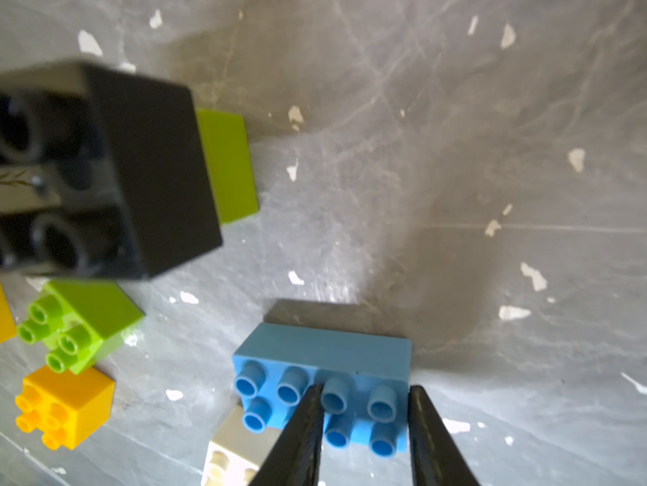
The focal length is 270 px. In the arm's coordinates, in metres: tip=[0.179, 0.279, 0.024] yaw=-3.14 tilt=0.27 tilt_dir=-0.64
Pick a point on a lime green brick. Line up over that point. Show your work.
Lime green brick: at (83, 316)
Going straight down, the gripper lands at: (362, 400)
Gap right in the image ≈ -0.123 m
Gap up in the image ≈ 0.014 m
Image right, in the arm's axes = (cos(yaw), sin(yaw)) = (cos(-3.14), sin(-3.14)) = (-1.000, -0.002)
Image up, in the arm's axes = (-sin(yaw), cos(yaw)) = (0.002, -1.000)
Move = gap right × image right + gap up × image up = -0.123 × (-1.000, -0.002) + 0.014 × (0.002, -1.000) = (0.123, -0.014) m
Goal = tip + move = (0.179, 0.279) + (0.123, -0.014) = (0.302, 0.265) m
Distance to move = √(0.123² + (-0.014)²) = 0.124 m
Already lined up (within 0.02 m)? 0.124 ≥ 0.02, so no
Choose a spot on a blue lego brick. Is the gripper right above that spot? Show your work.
Blue lego brick: at (285, 358)
Going straight down, the gripper lands at: (362, 400)
Gap right in the image ≈ -0.028 m
Gap up in the image ≈ 0.012 m
Image right, in the arm's axes = (cos(yaw), sin(yaw)) = (cos(-3.14), sin(-3.14)) = (-1.000, -0.002)
Image up, in the arm's axes = (-sin(yaw), cos(yaw)) = (0.002, -1.000)
Move = gap right × image right + gap up × image up = -0.028 × (-1.000, -0.002) + 0.012 × (0.002, -1.000) = (0.028, -0.012) m
Goal = tip + move = (0.179, 0.279) + (0.028, -0.012) = (0.207, 0.267) m
Distance to move = √(0.028² + (-0.012)²) = 0.030 m
Lined up (within 0.02 m)? 0.030 ≥ 0.02, so no
